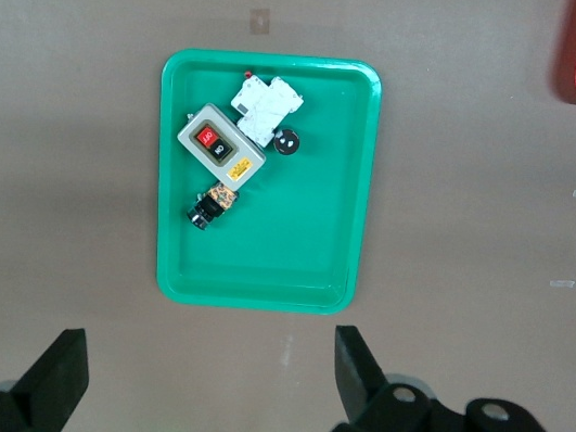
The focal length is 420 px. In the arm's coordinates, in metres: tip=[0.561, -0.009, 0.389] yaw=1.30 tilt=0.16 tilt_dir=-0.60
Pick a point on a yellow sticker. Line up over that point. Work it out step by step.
Yellow sticker: at (242, 166)
Spot straight below the gripper: (245, 160)
Error right in the image ≈ -0.004 m
Error up in the image ≈ -0.007 m
Image right, in the arm's axes = (cos(yaw), sin(yaw)) = (cos(1.30), sin(1.30)) = (0.267, 0.964)
Image up, in the arm's axes = (-sin(yaw), cos(yaw)) = (-0.964, 0.267)
Move = error right * image right + error up * image up = -0.004 * (0.267, 0.964) + (-0.007) * (-0.964, 0.267) = (0.006, -0.006) m
Goal = tip + move = (0.561, -0.009) + (0.006, -0.006) = (0.567, -0.015) m
Length of the move = sqrt(0.006^2 + (-0.006)^2) = 0.008 m
Lined up already (within 0.02 m)? 0.008 < 0.02, so yes
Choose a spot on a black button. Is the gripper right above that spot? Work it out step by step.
Black button: at (220, 149)
Spot straight below the gripper: (245, 160)
Error right in the image ≈ -0.030 m
Error up in the image ≈ 0.015 m
Image right, in the arm's axes = (cos(yaw), sin(yaw)) = (cos(1.30), sin(1.30)) = (0.267, 0.964)
Image up, in the arm's axes = (-sin(yaw), cos(yaw)) = (-0.964, 0.267)
Move = error right * image right + error up * image up = -0.030 * (0.267, 0.964) + 0.015 * (-0.964, 0.267) = (-0.022, -0.025) m
Goal = tip + move = (0.561, -0.009) + (-0.022, -0.025) = (0.539, -0.034) m
Length of the move = sqrt((-0.022)^2 + (-0.025)^2) = 0.033 m
Lined up (within 0.02 m)? 0.033 >= 0.02, so no
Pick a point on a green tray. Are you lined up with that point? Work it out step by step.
Green tray: at (281, 252)
Spot straight below the gripper: (245, 160)
Error right in the image ≈ 0.045 m
Error up in the image ≈ -0.138 m
Image right, in the arm's axes = (cos(yaw), sin(yaw)) = (cos(1.30), sin(1.30)) = (0.267, 0.964)
Image up, in the arm's axes = (-sin(yaw), cos(yaw)) = (-0.964, 0.267)
Move = error right * image right + error up * image up = 0.045 * (0.267, 0.964) + (-0.138) * (-0.964, 0.267) = (0.145, 0.007) m
Goal = tip + move = (0.561, -0.009) + (0.145, 0.007) = (0.706, -0.002) m
Length of the move = sqrt(0.145^2 + 0.007^2) = 0.145 m
Lined up (within 0.02 m)? 0.145 >= 0.02, so no
